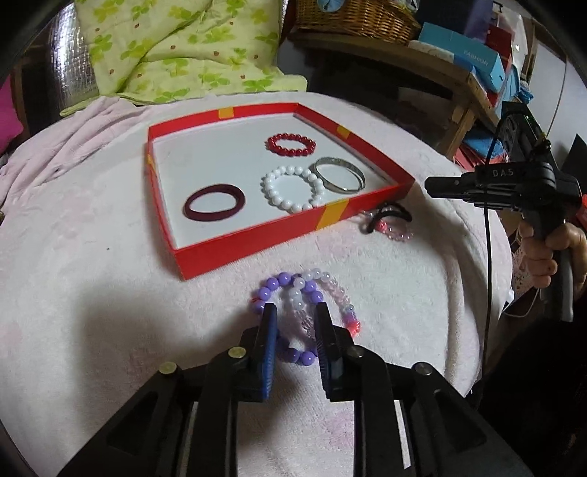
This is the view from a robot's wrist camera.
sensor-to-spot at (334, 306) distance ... 15.1 centimetres.
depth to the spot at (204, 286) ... 14.7 centimetres.
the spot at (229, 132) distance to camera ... 28.6 centimetres.
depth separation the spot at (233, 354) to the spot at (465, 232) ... 16.6 centimetres.
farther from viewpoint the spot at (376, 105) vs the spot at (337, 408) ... The spot at (376, 105).
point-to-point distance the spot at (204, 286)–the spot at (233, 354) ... 8.4 centimetres.
